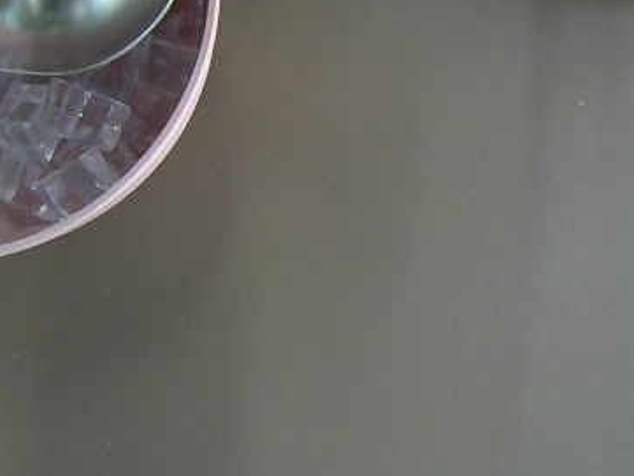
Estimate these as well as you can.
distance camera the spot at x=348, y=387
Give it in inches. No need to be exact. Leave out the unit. 15
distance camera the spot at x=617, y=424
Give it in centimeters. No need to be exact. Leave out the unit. 36
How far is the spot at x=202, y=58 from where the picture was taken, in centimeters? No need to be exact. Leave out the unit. 29
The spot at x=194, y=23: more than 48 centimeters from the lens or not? No
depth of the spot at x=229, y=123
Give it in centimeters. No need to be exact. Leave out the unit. 38
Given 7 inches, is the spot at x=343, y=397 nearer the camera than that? No
